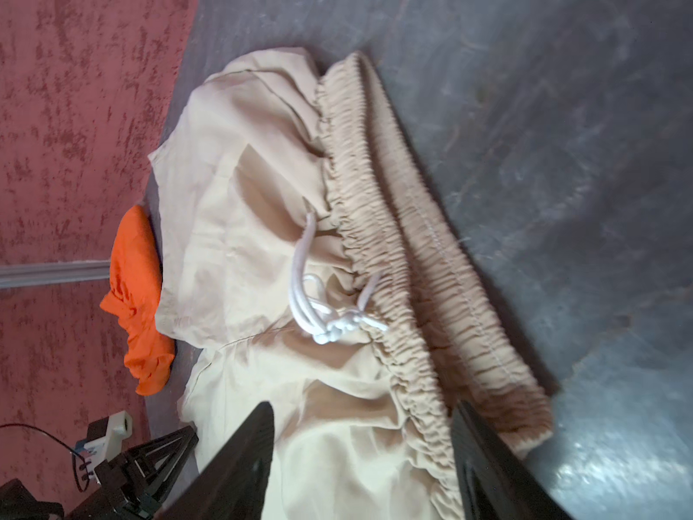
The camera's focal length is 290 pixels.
1. Give me the direct distance from the spot at (x=59, y=37) to the orange shorts at pixel (x=137, y=293). Give it in cm.
41.2 cm
2. Farther one, the orange shorts at pixel (x=137, y=293) or the gathered waistband at pixel (x=398, y=252)?
the orange shorts
3. Quick one: the spot at (x=275, y=278) nearer the lens than the spot at (x=27, y=335)? (yes/no)
yes
